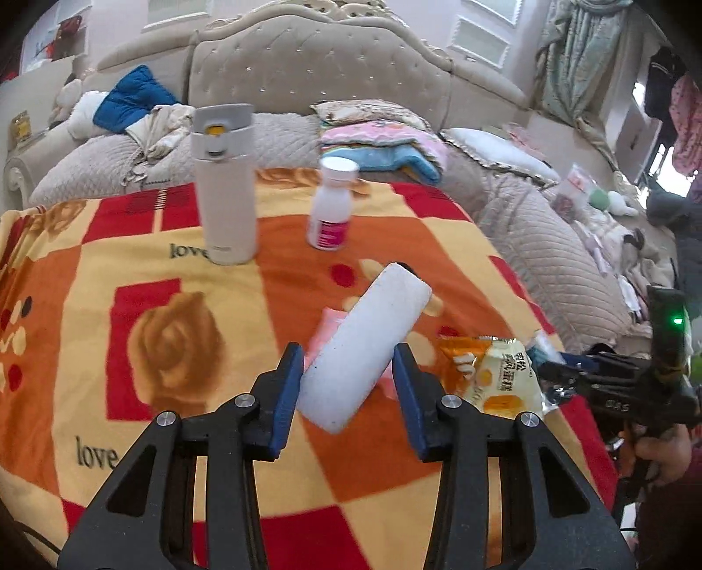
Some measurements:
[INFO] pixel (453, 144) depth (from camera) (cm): 136.2
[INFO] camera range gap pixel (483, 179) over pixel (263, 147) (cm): 31.6
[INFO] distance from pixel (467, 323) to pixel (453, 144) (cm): 148.3
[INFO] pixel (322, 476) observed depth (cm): 16.5
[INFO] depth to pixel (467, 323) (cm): 28.3
